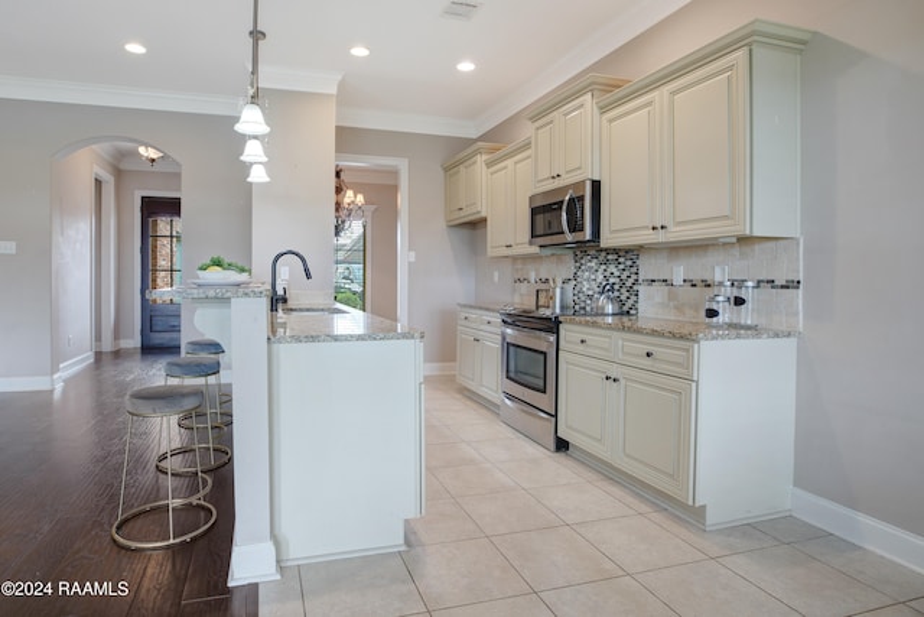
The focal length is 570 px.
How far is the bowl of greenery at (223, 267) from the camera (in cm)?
226.6
